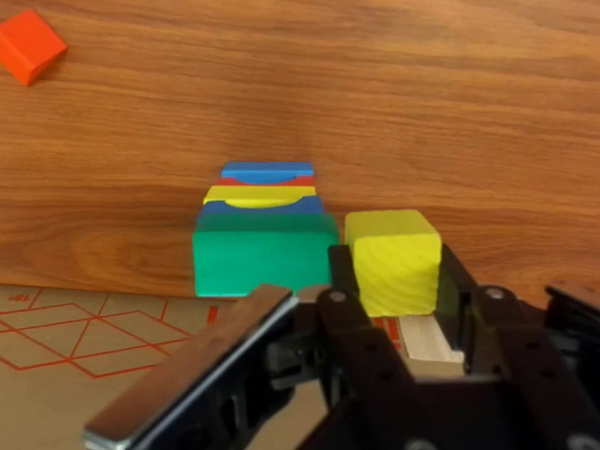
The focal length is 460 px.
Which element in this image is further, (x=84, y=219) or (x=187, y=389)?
(x=84, y=219)

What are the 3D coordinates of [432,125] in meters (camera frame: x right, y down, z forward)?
(0.092, -0.069, 0.316)

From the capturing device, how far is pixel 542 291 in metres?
0.363

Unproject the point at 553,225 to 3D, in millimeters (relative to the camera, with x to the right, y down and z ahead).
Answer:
(193, 0, 343)

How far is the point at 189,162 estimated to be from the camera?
0.326 metres

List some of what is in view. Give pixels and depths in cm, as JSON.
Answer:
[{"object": "yellow block", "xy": [397, 275], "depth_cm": 15.7}]

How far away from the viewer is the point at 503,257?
1.156 feet

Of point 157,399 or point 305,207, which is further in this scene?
point 305,207

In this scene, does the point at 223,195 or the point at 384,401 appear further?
the point at 223,195

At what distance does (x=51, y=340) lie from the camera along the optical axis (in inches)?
13.19

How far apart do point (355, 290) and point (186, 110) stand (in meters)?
0.225

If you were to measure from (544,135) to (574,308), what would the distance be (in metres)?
0.242

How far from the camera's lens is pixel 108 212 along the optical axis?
340 mm

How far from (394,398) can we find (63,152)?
0.313 metres

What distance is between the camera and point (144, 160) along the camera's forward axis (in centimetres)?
32.6

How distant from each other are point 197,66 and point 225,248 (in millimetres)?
164

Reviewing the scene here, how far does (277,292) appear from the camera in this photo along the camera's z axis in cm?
12.5

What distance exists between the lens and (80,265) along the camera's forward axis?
0.356 metres
